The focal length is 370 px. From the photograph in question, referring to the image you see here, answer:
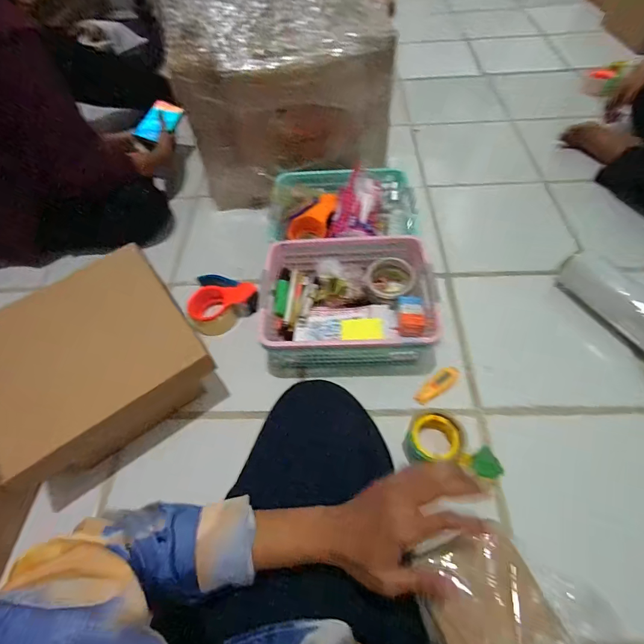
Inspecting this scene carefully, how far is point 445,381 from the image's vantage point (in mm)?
660

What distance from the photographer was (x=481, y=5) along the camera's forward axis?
1.78m

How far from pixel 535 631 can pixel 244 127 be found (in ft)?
3.01

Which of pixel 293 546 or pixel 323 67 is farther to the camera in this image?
pixel 323 67

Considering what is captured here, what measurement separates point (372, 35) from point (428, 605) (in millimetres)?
940

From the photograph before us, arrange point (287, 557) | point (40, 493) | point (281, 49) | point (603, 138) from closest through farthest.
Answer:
point (287, 557)
point (40, 493)
point (281, 49)
point (603, 138)

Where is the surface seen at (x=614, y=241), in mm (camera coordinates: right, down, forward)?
(641, -176, 805)

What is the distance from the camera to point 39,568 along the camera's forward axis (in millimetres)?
253

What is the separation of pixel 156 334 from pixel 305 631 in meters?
0.62

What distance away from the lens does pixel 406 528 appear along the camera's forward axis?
1.038 feet

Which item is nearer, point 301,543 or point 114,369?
point 301,543

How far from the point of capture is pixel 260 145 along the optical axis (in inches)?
32.94

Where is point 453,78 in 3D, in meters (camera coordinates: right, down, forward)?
(0.500, -0.925, 1.392)

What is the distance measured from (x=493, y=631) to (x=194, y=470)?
0.44 meters

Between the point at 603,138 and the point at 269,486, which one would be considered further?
the point at 603,138

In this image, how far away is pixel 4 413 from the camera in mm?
618

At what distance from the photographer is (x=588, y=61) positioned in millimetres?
1570

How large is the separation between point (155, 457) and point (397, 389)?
419 mm

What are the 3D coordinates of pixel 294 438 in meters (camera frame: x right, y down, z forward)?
(-0.037, 0.156, 0.490)

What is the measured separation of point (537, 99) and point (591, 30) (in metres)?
0.70

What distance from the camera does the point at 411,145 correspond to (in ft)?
3.60

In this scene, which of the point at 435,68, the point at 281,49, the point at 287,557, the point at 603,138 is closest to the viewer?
the point at 287,557

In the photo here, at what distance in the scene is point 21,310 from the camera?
60.1 centimetres
